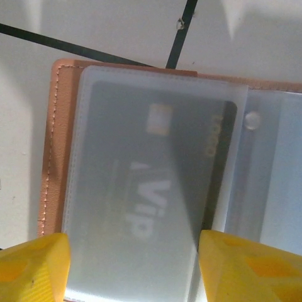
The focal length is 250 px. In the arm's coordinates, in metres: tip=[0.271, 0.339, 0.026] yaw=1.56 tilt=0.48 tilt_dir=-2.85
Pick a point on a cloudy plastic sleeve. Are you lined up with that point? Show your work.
Cloudy plastic sleeve: at (78, 189)
Going straight down, the gripper lands at: (135, 239)
Error right in the image ≈ -0.024 m
Error up in the image ≈ 0.020 m
Image right, in the arm's axes = (cos(yaw), sin(yaw)) = (cos(1.56), sin(1.56)) = (0.011, 1.000)
Image up, in the arm's axes = (-sin(yaw), cos(yaw)) = (-1.000, 0.011)
Move = error right × image right + error up × image up = -0.024 × (0.011, 1.000) + 0.020 × (-1.000, 0.011) = (-0.020, -0.024) m
Goal = tip + move = (0.271, 0.339) + (-0.020, -0.024) = (0.251, 0.315) m
Distance to move = √((-0.020)² + (-0.024)²) = 0.031 m
Lined up (within 0.02 m)? 0.031 ≥ 0.02, so no
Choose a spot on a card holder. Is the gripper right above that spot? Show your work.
Card holder: at (49, 158)
Going straight down, the gripper lands at: (135, 239)
Error right in the image ≈ -0.037 m
Error up in the image ≈ 0.034 m
Image right, in the arm's axes = (cos(yaw), sin(yaw)) = (cos(1.56), sin(1.56)) = (0.011, 1.000)
Image up, in the arm's axes = (-sin(yaw), cos(yaw)) = (-1.000, 0.011)
Move = error right × image right + error up × image up = -0.037 × (0.011, 1.000) + 0.034 × (-1.000, 0.011) = (-0.034, -0.037) m
Goal = tip + move = (0.271, 0.339) + (-0.034, -0.037) = (0.237, 0.302) m
Distance to move = √((-0.034)² + (-0.037)²) = 0.050 m
Lined up (within 0.02 m)? 0.050 ≥ 0.02, so no
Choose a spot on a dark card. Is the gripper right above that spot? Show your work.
Dark card: at (165, 170)
Going straight down, the gripper lands at: (135, 239)
Error right in the image ≈ 0.013 m
Error up in the image ≈ 0.028 m
Image right, in the arm's axes = (cos(yaw), sin(yaw)) = (cos(1.56), sin(1.56)) = (0.011, 1.000)
Image up, in the arm's axes = (-sin(yaw), cos(yaw)) = (-1.000, 0.011)
Move = error right × image right + error up × image up = 0.013 × (0.011, 1.000) + 0.028 × (-1.000, 0.011) = (-0.028, 0.013) m
Goal = tip + move = (0.271, 0.339) + (-0.028, 0.013) = (0.243, 0.352) m
Distance to move = √((-0.028)² + 0.013²) = 0.031 m
Lined up (within 0.02 m)? 0.031 ≥ 0.02, so no
